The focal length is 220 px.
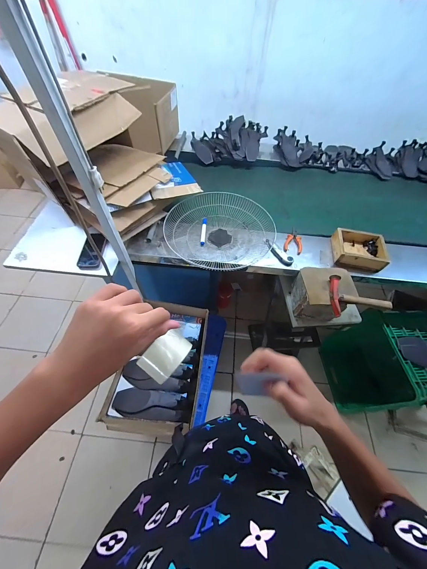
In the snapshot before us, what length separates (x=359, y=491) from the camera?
1.055 feet

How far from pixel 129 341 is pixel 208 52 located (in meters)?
2.255

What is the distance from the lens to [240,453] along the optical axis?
361 mm

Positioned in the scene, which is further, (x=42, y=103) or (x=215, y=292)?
(x=215, y=292)

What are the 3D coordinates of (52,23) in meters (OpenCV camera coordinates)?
(-1.092, -1.772, 1.509)

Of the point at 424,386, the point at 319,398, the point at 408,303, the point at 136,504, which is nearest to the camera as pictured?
the point at 319,398

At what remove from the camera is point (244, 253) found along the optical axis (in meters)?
0.887

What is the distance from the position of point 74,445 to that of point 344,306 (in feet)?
4.782

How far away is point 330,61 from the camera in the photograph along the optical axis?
1.648m

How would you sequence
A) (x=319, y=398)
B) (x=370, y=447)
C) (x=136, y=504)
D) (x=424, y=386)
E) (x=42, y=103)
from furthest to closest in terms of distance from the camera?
1. (x=370, y=447)
2. (x=424, y=386)
3. (x=42, y=103)
4. (x=136, y=504)
5. (x=319, y=398)

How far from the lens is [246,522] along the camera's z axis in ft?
0.715

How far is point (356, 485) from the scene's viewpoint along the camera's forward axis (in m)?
0.324

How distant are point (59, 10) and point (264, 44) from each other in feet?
4.540

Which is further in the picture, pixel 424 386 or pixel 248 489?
pixel 424 386

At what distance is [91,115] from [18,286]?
1.638 meters

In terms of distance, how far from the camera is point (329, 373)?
1.417 metres

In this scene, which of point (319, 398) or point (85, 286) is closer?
point (319, 398)

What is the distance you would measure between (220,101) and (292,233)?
1.577m

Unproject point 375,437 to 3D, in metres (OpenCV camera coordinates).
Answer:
(0.920, 0.867, 1.259)

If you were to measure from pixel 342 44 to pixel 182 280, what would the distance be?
2.050m

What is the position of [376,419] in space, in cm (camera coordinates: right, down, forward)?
(93.6, 77.8, 127.8)

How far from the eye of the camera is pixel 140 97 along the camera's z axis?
0.961 meters

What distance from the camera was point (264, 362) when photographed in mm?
302
